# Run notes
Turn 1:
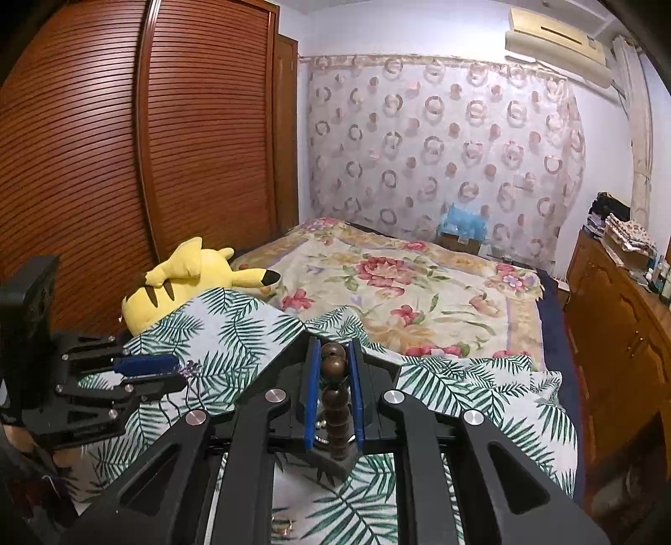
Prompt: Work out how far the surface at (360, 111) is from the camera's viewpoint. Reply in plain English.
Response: It's roughly 1.75 m from the lens.

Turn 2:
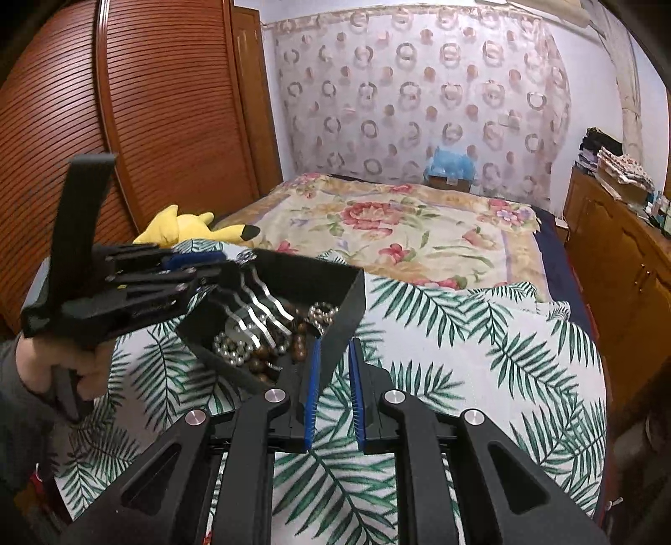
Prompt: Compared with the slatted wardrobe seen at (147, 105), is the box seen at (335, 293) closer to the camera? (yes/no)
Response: Yes.

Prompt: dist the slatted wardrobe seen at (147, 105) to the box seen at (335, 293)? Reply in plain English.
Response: Estimated: 1.07 m.

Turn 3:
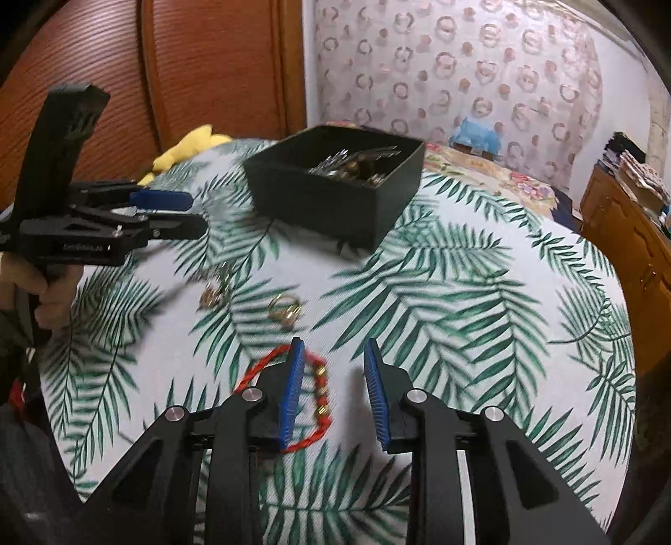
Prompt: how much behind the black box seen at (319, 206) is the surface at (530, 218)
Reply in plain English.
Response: Approximately 0.04 m.

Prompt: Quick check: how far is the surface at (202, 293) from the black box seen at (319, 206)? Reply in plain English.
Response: Around 0.11 m.

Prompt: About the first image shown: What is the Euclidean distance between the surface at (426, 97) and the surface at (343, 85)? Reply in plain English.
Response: Around 0.70 m.

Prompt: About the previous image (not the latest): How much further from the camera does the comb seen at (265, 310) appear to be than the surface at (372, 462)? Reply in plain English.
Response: Depth difference is 0.10 m.

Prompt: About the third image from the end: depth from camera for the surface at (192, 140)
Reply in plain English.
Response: 0.81 m.

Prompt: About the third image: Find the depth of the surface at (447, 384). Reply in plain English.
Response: Roughly 0.12 m.

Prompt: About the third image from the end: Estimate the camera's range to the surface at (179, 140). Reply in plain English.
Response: I'd estimate 0.76 m.

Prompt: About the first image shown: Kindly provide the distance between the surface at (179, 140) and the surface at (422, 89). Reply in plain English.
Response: Looks like 1.68 m.

